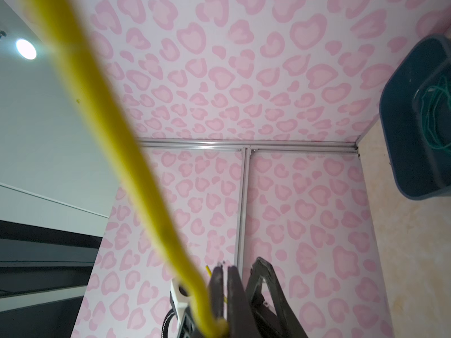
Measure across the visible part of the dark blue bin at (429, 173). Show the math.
True span ≈ 23.1 cm
Edges: (438, 34), (438, 195)
Span in the image = 195 - 34 = 161 px
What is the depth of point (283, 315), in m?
0.148
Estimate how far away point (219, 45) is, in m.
0.467
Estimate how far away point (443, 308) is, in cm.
33.5
